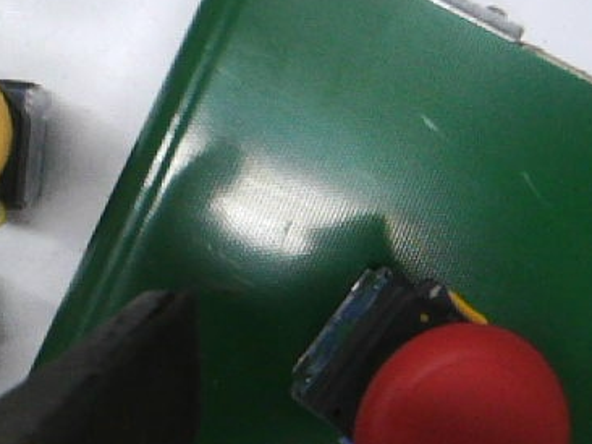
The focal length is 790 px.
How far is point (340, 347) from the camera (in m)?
0.179
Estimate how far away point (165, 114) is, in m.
0.196
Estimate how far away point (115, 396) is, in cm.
8.9
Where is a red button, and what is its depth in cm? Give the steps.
Pixel: (463, 418)
Edges: (355, 438), (568, 438)
Apparent size = 568 - 355 = 213 px
Physical size ≈ 3.7 cm
Depth = focal length * physical size / apparent size = 790 * 3.7 / 213 = 13.7 cm
